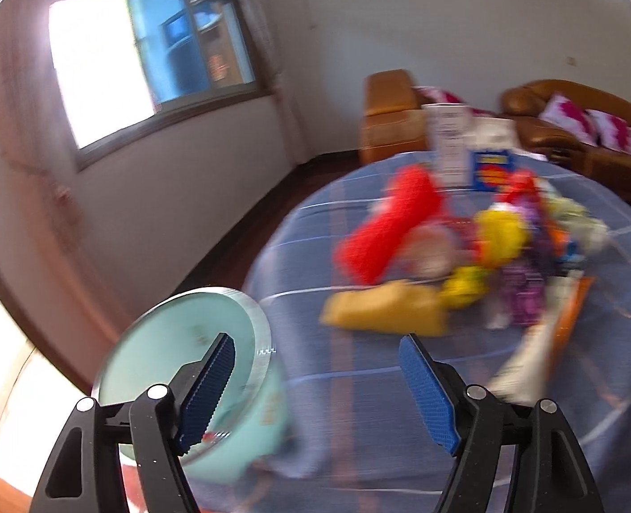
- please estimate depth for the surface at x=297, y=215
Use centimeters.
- 39.3 cm
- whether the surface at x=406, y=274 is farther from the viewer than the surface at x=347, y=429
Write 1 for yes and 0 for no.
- 1
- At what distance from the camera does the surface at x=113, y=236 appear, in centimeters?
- 95.2 cm
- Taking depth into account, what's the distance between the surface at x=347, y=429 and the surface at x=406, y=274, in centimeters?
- 15.4 cm
